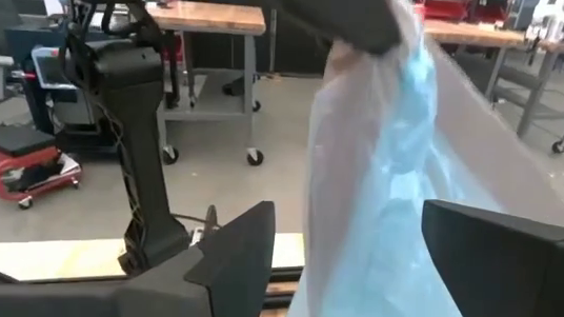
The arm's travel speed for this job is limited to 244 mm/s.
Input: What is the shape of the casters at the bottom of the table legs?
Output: Round
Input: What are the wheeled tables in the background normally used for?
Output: Supporting work or equipment
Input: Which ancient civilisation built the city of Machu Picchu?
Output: Machu Picchu was built by the Inca civilisation.
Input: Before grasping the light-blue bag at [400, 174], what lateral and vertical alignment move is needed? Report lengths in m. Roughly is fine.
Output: right: 0.02 m / up: 0.01 m
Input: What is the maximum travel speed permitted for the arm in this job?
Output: The maximum permitted travel speed is 244 mm/s.
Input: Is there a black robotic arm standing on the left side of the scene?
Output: Yes, there is.
